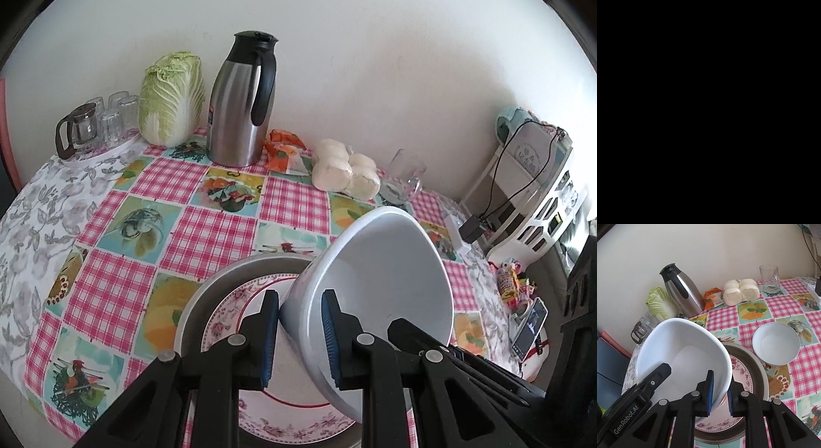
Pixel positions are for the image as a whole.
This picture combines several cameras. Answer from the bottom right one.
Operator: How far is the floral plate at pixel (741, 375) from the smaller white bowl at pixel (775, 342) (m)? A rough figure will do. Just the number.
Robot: 0.12
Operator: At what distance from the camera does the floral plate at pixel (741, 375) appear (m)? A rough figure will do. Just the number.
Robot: 0.20
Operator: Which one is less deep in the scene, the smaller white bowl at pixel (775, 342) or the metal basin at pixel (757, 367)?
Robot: metal basin
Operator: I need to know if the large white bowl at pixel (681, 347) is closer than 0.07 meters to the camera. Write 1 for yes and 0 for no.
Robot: 0
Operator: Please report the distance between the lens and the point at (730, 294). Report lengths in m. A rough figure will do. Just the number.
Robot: 0.38
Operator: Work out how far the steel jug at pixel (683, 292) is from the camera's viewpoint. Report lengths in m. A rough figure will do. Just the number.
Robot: 0.37
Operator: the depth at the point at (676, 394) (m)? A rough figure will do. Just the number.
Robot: 0.13
